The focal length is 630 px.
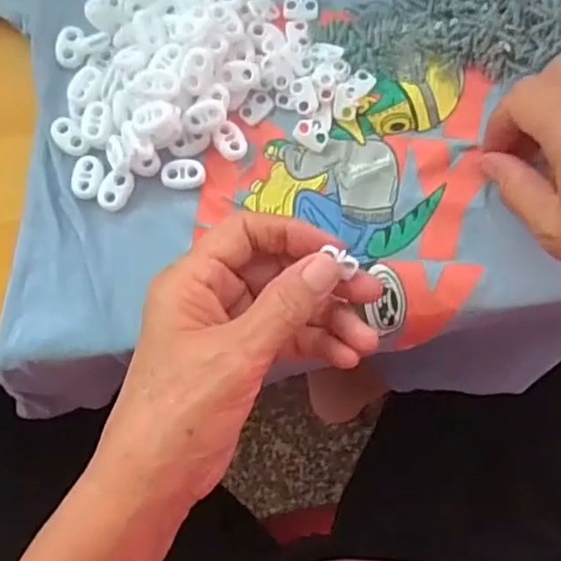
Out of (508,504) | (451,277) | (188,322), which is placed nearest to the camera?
(188,322)

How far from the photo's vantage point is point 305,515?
1.719 feet

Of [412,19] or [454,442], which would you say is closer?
[412,19]

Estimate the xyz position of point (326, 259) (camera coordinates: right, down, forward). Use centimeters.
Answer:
(2.0, -0.9, 27.5)

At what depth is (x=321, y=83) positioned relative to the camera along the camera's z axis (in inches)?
12.98

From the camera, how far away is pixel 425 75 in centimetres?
33.3

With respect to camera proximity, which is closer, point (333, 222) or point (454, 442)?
point (333, 222)

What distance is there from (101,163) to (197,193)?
52 millimetres

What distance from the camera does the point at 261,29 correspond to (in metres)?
0.333

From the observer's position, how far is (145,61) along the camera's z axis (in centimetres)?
31.8

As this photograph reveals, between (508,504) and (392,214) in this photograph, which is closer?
(392,214)

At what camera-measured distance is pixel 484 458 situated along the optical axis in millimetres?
443

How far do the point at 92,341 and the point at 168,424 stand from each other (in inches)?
3.83

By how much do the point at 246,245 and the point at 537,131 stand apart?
13.4cm

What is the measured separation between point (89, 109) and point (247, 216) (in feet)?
0.371

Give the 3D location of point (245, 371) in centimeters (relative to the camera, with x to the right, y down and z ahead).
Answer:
(-1.4, 3.5, 24.5)

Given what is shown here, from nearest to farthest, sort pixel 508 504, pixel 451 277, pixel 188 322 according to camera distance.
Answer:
1. pixel 188 322
2. pixel 451 277
3. pixel 508 504

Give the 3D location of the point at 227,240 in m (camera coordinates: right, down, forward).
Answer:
(-0.023, -0.018, 0.274)

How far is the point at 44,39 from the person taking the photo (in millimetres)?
331

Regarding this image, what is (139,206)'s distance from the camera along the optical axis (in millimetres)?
330

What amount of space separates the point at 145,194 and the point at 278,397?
561mm

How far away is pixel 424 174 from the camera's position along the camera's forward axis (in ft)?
1.080

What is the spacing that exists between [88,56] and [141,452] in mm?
212
